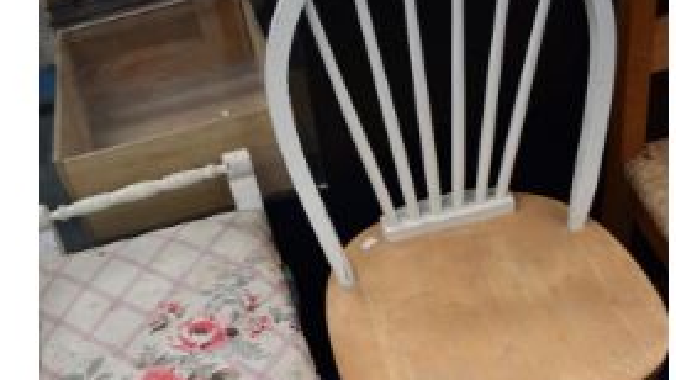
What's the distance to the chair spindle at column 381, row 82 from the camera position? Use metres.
1.369 metres

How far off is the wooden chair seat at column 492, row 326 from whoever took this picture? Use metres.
1.415 metres

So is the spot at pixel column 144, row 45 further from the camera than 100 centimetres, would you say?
yes

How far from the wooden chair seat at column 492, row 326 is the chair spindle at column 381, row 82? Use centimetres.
35.9 centimetres

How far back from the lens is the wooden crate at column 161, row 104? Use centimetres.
170.7 centimetres

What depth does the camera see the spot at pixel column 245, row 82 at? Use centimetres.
171.5 centimetres

